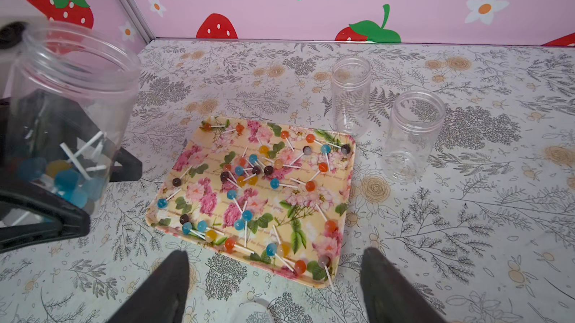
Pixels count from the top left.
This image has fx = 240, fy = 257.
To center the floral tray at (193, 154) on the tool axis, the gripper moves 153 millimeters to the left and 159 millimeters down.
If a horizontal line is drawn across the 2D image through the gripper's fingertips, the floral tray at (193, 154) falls above it.
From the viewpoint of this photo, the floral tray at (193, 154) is 455 millimeters away.
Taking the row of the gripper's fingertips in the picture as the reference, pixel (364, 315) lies below it.
